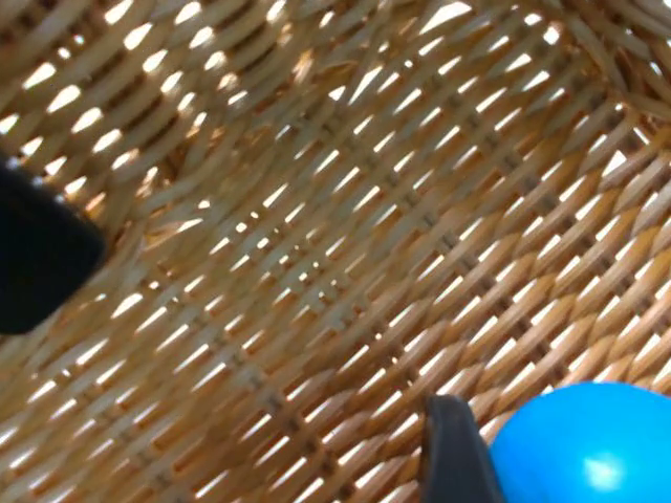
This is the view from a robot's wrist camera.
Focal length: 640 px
<question>Is the spot at pixel (445, 481) more in the foreground than the spot at pixel (48, 311)? Return a boolean.</question>
<answer>True</answer>
<question>How far away from the viewer does the spot at pixel (456, 440) sit?</question>
<answer>The camera is 0.099 m from the spot at pixel (456, 440).</answer>
<question>Need the closer of the spot at pixel (469, 483) and the spot at pixel (454, 401) to the camera.</question>
<answer>The spot at pixel (469, 483) is closer to the camera.</answer>
<question>Estimate how far the spot at pixel (454, 401) lies from the spot at pixel (445, 481) in the physical scene.</question>
<answer>It's about 0.029 m.</answer>
